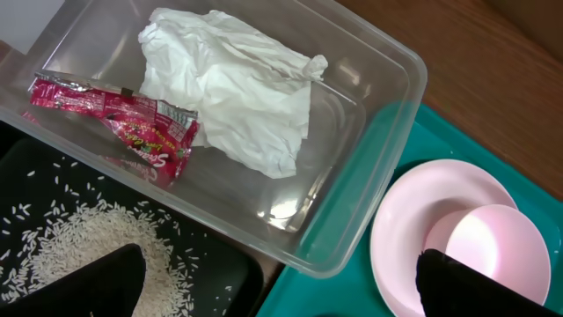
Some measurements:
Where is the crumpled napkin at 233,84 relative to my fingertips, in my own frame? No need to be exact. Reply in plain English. 0.05 meters left, 0.02 meters up and 0.21 meters forward to reach the crumpled napkin at 233,84.
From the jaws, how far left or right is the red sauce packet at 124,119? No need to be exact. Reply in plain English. Just about 0.14 meters left.
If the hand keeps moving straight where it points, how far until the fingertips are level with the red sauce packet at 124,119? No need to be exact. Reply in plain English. 0.17 meters along the approach axis.
